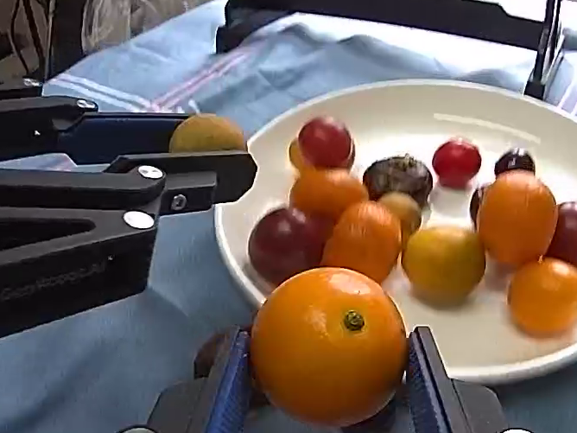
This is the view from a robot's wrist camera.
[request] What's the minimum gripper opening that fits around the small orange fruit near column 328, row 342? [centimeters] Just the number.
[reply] 3
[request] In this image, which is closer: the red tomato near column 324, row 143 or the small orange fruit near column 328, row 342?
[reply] small orange fruit
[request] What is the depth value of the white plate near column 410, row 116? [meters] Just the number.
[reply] 0.39
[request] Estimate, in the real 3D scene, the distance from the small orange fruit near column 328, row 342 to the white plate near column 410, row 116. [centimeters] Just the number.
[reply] 30
